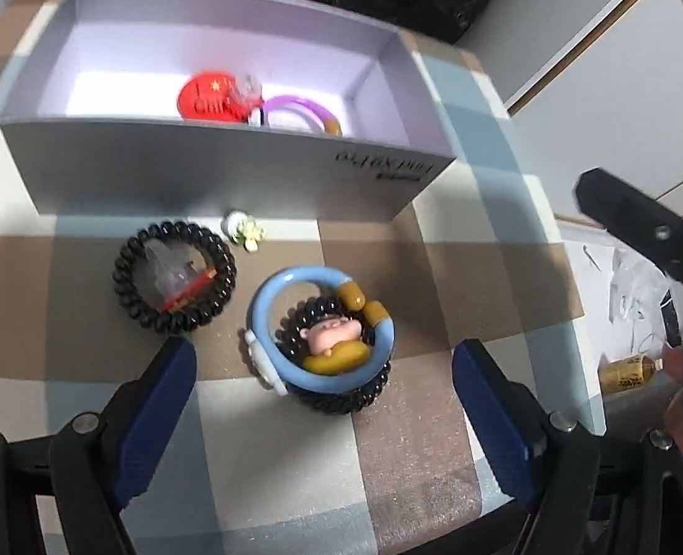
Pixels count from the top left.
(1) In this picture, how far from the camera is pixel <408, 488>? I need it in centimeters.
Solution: 15.7 centimeters
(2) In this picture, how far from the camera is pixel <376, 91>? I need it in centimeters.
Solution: 20.7 centimeters
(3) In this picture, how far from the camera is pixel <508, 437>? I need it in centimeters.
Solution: 7.3 centimeters
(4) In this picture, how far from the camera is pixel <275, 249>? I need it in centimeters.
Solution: 17.4 centimeters
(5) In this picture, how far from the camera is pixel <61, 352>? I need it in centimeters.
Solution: 11.7 centimeters
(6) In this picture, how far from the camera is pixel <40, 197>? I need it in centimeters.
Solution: 11.7 centimeters
